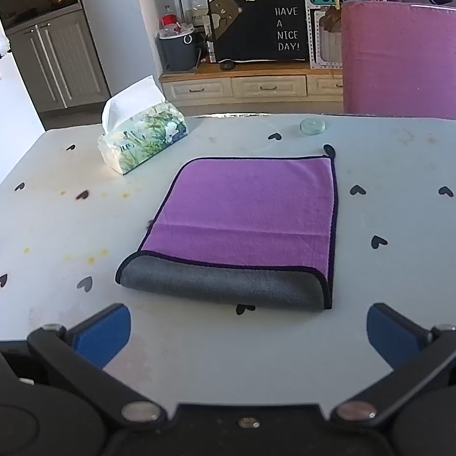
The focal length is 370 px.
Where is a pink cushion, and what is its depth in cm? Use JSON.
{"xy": [406, 57], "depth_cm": 170.5}
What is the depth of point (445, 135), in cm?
67.8
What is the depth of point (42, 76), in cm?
242.4
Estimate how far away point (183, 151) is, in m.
0.737
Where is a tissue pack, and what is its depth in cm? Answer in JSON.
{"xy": [154, 128], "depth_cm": 71.0}
